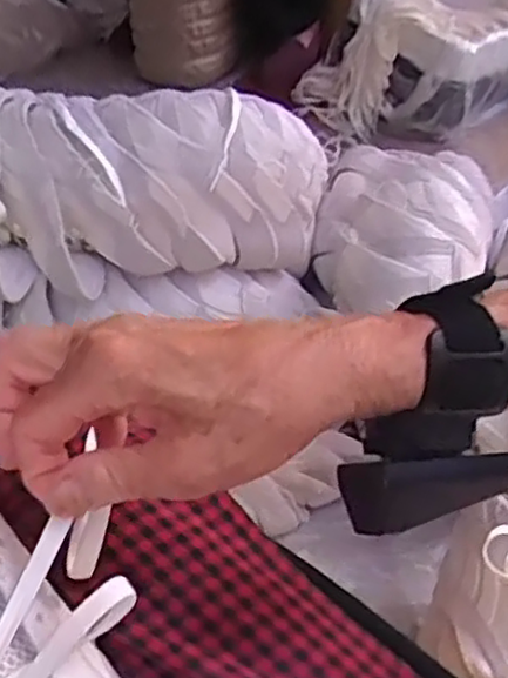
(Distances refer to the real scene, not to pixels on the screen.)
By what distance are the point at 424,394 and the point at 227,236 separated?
48.4 centimetres

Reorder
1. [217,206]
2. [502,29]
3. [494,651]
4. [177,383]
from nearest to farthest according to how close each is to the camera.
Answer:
[177,383], [494,651], [217,206], [502,29]

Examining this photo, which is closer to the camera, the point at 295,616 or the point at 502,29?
the point at 295,616

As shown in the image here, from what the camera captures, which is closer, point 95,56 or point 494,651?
point 494,651

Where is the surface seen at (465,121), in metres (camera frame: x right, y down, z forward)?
(0.364, -0.371, 1.514)

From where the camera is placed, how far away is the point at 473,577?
2.209 feet

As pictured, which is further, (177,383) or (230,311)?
(230,311)

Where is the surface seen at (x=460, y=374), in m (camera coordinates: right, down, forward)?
(0.075, 0.013, 0.307)

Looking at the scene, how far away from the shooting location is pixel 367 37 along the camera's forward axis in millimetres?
1489

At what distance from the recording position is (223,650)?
34.8cm

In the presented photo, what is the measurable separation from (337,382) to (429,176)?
2.083 ft

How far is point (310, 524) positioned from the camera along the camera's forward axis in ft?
2.83

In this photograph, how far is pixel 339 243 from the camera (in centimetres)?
84.3

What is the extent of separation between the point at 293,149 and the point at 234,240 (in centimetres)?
11.1

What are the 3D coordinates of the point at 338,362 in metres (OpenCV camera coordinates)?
(0.029, 0.009, 0.292)

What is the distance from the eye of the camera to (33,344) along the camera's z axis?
12.50 inches

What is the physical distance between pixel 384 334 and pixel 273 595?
14.2 cm

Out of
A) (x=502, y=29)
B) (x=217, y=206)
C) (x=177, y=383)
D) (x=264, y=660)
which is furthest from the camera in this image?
(x=502, y=29)

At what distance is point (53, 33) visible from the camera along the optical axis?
1602 millimetres

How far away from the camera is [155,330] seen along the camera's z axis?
0.30m

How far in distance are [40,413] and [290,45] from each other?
1.47 metres

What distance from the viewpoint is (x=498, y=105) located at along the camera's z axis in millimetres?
1564

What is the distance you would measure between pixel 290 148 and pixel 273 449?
1.848 feet
